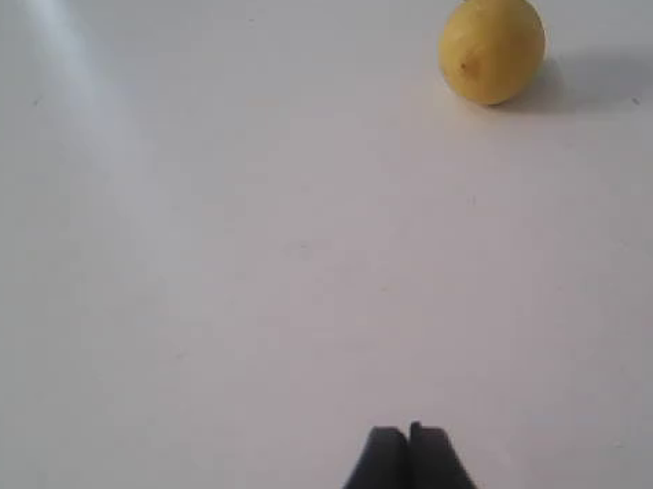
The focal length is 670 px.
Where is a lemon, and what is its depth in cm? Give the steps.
Pixel: (492, 48)
Edges: (437, 52), (545, 52)
Apparent size = 545 - 437 = 108 px
Physical size: about 5.9 cm
Depth = focal length * physical size / apparent size = 670 * 5.9 / 108 = 36.6 cm
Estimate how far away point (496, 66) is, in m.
0.35
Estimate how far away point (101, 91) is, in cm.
44.0
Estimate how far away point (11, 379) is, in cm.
28.3
